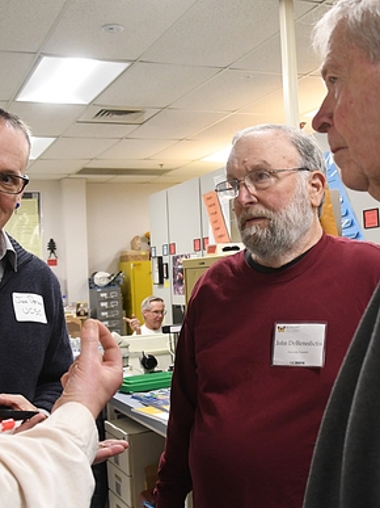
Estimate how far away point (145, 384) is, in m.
3.229
